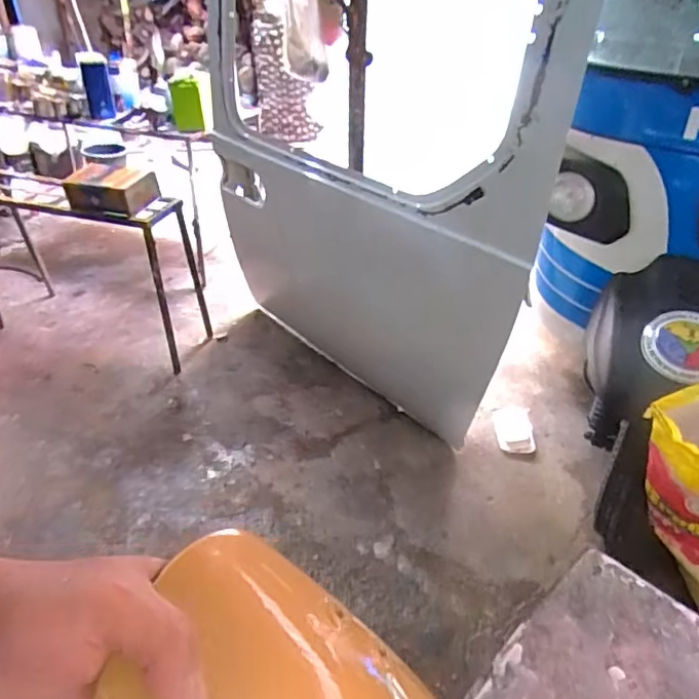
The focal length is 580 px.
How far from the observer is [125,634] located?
0.253m

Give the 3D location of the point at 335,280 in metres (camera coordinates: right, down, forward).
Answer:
(-0.047, -0.245, 2.051)

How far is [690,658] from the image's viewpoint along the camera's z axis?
26.06 inches

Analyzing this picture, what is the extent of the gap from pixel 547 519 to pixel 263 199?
1.330 meters

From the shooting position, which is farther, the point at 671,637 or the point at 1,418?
the point at 1,418

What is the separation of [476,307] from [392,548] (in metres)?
0.681

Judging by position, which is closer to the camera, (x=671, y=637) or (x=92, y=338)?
(x=671, y=637)

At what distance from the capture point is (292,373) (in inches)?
82.22

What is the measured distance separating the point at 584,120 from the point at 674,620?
3.868 ft

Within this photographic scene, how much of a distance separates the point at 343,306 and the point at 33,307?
126.3 cm

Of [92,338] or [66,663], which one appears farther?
[92,338]

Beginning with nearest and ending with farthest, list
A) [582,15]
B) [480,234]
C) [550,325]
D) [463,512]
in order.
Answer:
[582,15], [480,234], [463,512], [550,325]

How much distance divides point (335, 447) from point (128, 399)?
2.533 ft

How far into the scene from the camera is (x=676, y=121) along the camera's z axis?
1.313 meters

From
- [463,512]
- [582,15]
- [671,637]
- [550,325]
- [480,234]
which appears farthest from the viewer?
[550,325]

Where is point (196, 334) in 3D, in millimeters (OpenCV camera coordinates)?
(-568, -64, 2252)

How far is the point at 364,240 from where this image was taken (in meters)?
1.770

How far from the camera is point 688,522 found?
1.189 meters

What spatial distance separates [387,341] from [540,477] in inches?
25.12

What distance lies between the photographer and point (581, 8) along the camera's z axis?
1.085m

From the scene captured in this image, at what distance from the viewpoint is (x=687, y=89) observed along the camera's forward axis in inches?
50.01

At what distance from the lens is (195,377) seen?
6.903 ft

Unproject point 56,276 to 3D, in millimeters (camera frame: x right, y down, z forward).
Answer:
(-1258, -324, 2626)
